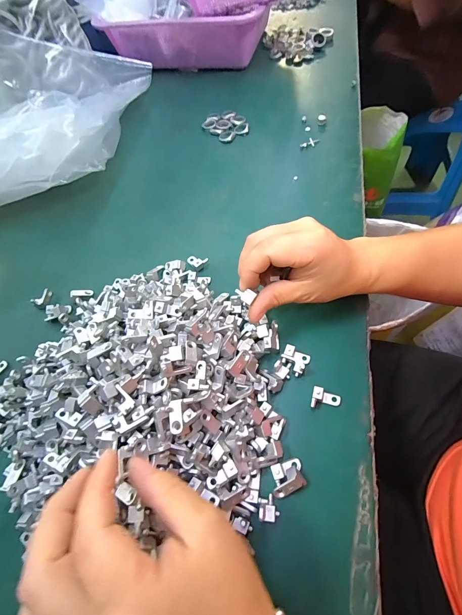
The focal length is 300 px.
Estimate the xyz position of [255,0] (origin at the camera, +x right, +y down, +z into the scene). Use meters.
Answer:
(0.037, -0.461, 0.452)

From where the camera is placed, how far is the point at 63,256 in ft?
1.213

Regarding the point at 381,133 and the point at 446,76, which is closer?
the point at 381,133

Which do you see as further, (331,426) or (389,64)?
(389,64)

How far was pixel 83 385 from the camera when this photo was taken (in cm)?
24.2

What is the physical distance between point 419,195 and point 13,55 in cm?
111.8

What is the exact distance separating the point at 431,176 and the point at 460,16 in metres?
0.779

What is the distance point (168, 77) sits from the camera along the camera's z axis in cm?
54.7

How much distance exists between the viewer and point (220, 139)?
0.446m

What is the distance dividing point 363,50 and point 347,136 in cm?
48.0

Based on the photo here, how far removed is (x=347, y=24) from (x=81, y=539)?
0.791 m

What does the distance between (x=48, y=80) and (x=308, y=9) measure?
516 millimetres

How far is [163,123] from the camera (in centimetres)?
48.7

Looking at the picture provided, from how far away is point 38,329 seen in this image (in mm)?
323

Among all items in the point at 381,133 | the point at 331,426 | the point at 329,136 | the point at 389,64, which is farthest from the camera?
the point at 389,64

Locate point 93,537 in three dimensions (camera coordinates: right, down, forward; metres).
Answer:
(-0.060, 0.100, 0.130)

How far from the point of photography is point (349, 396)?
10.04 inches

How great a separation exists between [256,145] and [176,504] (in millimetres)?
434

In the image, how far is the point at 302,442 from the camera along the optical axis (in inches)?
9.62

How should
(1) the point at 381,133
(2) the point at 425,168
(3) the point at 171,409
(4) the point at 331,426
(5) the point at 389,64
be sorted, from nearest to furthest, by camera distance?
(3) the point at 171,409 < (4) the point at 331,426 < (1) the point at 381,133 < (5) the point at 389,64 < (2) the point at 425,168

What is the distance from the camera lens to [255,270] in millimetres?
232

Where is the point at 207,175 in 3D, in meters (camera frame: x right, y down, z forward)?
(-0.033, -0.184, 0.418)

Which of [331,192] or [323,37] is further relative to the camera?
[323,37]
